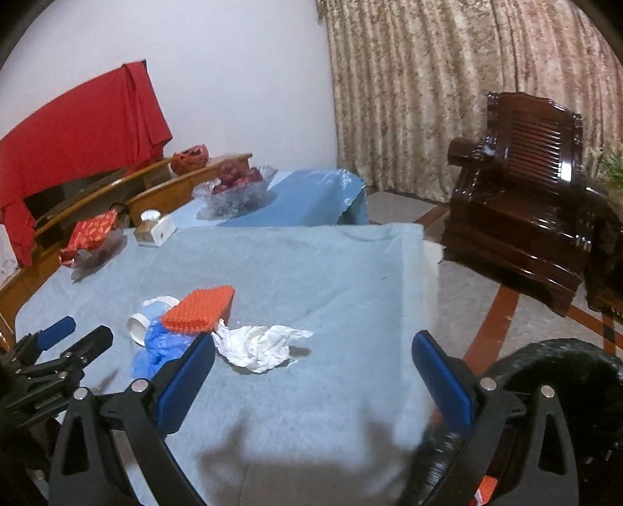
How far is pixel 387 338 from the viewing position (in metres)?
0.23

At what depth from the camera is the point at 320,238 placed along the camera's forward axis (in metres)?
0.43

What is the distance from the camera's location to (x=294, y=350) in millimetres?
255

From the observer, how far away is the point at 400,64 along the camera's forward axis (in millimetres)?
1520

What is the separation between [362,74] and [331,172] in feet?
5.50

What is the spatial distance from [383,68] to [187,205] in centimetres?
198.1

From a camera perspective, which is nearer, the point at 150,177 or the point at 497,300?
the point at 497,300

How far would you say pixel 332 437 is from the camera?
0.535 ft

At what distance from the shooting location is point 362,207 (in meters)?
1.04

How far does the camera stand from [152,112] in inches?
39.10

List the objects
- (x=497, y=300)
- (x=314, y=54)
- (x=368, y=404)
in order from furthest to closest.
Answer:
1. (x=314, y=54)
2. (x=497, y=300)
3. (x=368, y=404)

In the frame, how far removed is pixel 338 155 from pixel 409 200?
0.98m

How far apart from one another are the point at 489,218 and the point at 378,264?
3.038ft

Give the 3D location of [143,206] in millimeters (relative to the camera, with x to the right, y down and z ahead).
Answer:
(-911, -261, 1096)

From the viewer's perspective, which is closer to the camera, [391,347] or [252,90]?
[391,347]

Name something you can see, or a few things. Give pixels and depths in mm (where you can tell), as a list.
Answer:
- white wrapper (257,346): 227 mm
- black bin (573,386)

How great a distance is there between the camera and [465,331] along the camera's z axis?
0.78 meters

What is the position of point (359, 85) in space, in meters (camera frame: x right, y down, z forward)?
(0.448, -1.600, 1.916)
